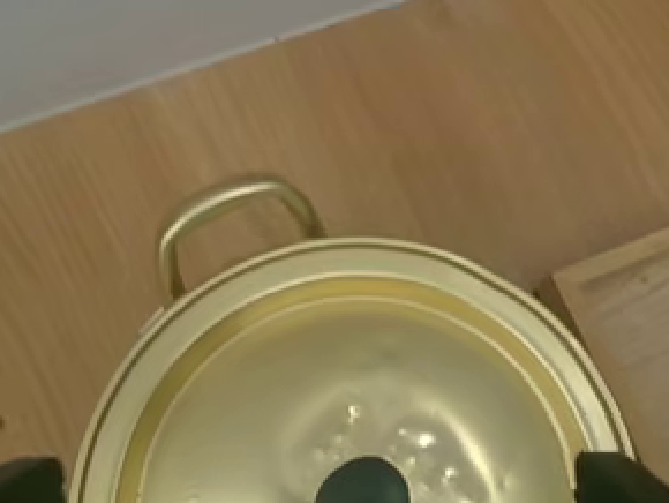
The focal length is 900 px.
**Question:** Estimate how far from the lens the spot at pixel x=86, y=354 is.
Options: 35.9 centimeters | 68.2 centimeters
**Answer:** 35.9 centimeters

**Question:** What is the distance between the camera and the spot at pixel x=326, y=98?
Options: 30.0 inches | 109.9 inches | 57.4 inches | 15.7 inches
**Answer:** 15.7 inches

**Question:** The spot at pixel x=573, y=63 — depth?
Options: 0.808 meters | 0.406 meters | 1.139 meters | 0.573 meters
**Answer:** 0.406 meters

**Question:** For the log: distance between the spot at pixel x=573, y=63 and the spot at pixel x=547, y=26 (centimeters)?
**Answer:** 2.2 centimeters

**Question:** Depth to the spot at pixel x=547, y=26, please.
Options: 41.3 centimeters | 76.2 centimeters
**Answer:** 41.3 centimeters

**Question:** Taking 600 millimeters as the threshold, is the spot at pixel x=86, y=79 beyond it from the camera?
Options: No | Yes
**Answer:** No

